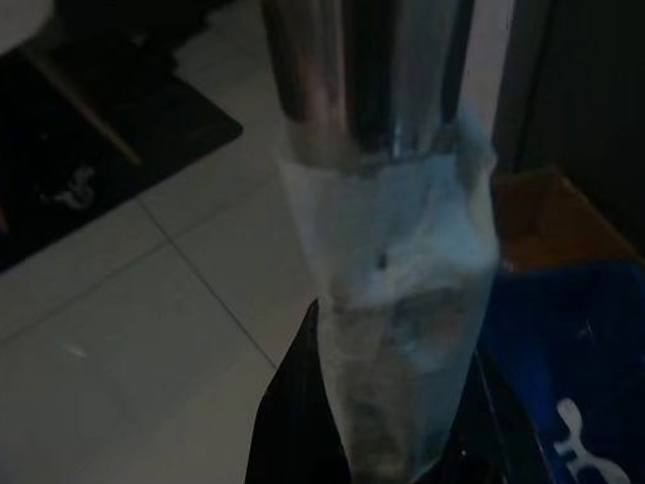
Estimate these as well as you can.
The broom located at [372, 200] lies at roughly 7.2 centimeters from the camera.
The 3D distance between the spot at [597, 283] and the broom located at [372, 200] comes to 88.8 centimeters.
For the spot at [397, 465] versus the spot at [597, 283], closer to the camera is the spot at [397, 465].
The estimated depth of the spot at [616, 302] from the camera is 80.3 centimeters.
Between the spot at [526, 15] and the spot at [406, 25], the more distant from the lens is the spot at [526, 15].
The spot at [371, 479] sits 6.7 centimeters from the camera.
